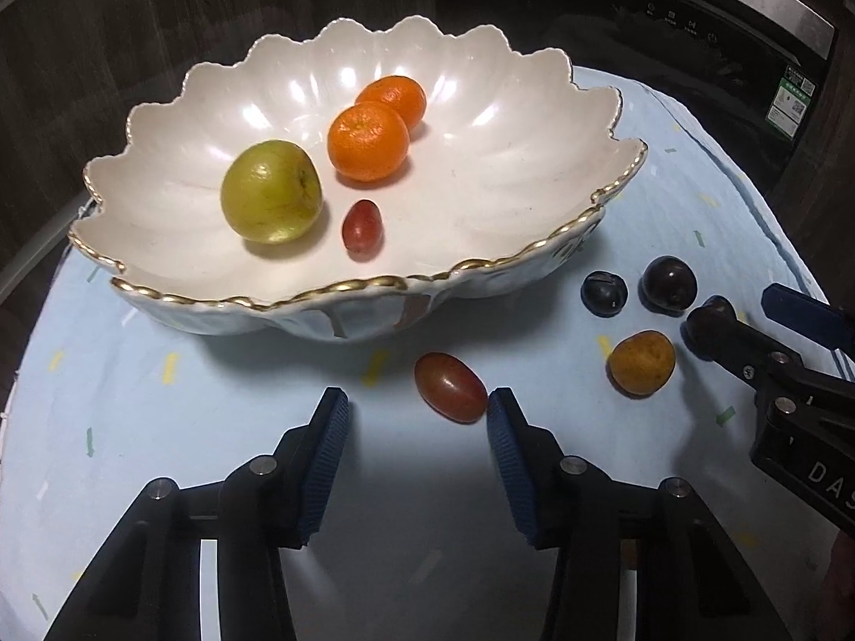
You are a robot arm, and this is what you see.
> Distance of the blueberry at (x=601, y=291) relative to the green fruit at (x=270, y=192)? Use meters. Digits only.
0.147
> Which is closer to where the photo was taken from, the white scalloped bowl or the small red tomato at (x=363, y=221)?
small red tomato
> Before the grasp: does the small red tomato at (x=363, y=221) fit within a 0.04 meters grip aperture? Return a boolean.
True
> Say how far the small red tomato at (x=363, y=221) is from the white scalloped bowl at (x=516, y=157). Use meters. Digits only.
0.107
